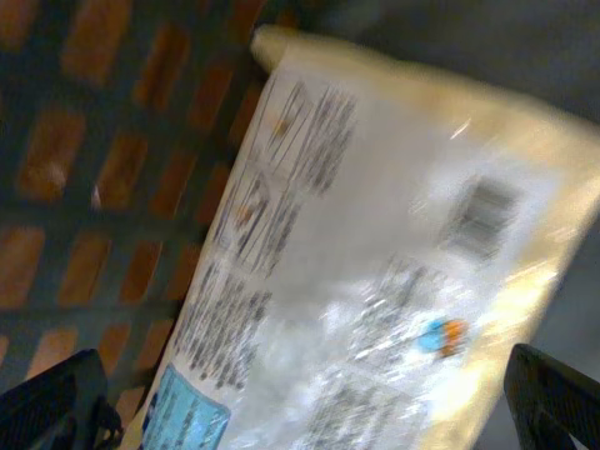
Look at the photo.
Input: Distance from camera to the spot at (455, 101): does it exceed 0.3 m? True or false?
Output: false
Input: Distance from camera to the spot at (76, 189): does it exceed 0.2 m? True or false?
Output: false
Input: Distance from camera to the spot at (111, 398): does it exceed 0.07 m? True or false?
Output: true
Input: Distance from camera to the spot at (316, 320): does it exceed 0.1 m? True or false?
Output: true
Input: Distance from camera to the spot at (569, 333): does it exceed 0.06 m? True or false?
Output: true
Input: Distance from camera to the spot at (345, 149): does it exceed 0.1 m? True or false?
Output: true
